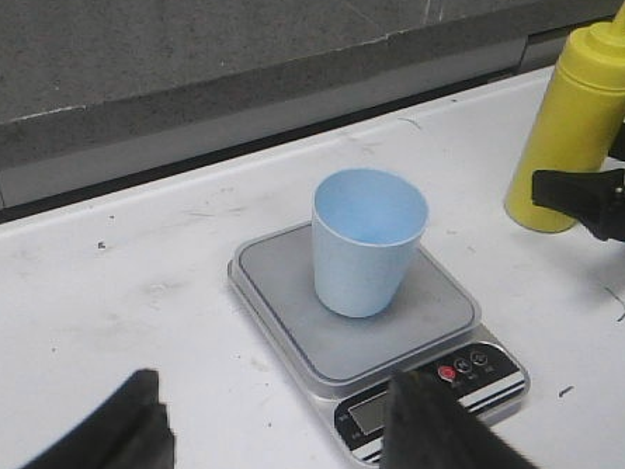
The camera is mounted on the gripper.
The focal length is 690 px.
### To reach the cup in this image, which way should the scale at x=343, y=360 go vertically?
up

### Quick check: is the cup too wide for fingers that open to 1.3 in?
Yep

